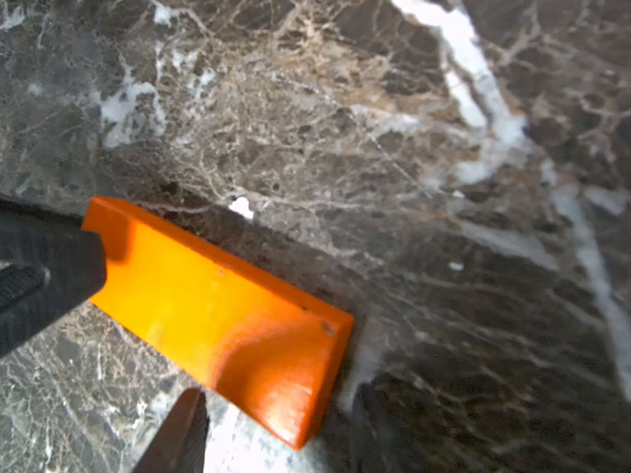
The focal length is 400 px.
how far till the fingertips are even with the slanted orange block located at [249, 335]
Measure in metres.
0.008
